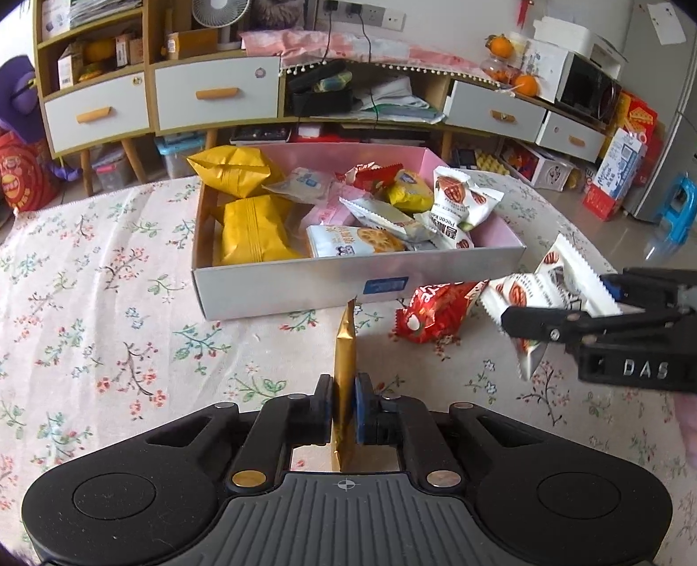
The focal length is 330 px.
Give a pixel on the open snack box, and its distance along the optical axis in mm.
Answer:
(347,284), 221 mm

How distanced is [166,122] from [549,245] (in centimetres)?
101.0

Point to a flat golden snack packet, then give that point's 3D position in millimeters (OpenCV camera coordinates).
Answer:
(346,351), at (-1, 25, 120)

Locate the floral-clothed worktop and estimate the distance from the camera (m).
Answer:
[102, 306], 0.212 m

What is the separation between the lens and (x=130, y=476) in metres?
0.050

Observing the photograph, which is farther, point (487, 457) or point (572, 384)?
point (572, 384)

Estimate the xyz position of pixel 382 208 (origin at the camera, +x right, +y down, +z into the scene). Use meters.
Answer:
(0.030, -0.065, 0.281)

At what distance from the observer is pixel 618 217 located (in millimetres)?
1355

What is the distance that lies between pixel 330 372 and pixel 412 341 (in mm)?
58

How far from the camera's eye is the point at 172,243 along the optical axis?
10.68 inches

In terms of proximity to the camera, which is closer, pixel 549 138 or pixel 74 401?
pixel 74 401

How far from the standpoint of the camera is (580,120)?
1107 millimetres

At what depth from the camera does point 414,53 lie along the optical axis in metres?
0.893

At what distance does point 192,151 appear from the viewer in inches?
37.02

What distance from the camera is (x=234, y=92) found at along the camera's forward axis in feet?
2.640

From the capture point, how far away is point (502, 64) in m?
1.084

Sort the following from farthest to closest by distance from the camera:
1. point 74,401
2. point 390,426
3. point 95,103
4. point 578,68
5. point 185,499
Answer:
1. point 578,68
2. point 95,103
3. point 74,401
4. point 390,426
5. point 185,499

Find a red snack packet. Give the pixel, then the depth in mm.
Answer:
(436,311), 202 mm

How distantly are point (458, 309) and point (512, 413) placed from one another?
0.080 meters

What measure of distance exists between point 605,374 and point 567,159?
165.5 cm

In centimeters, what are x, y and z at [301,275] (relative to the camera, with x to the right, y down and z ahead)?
(-2.9, -0.5, 20.5)
